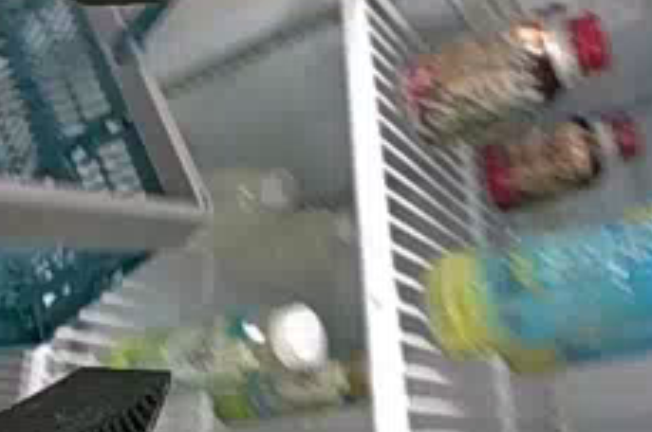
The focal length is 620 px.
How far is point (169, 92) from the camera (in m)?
0.518
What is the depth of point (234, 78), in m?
0.509
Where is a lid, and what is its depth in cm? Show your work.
Position in the image: (294, 325)
Opposite edges: (297, 302), (297, 368)
Apparent size = 368 − 302 = 66 px
Physical size ≈ 4.4 cm
Depth = focal length × physical size / apparent size = 620 × 4.4 / 66 = 41.3 cm
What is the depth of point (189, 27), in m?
0.453
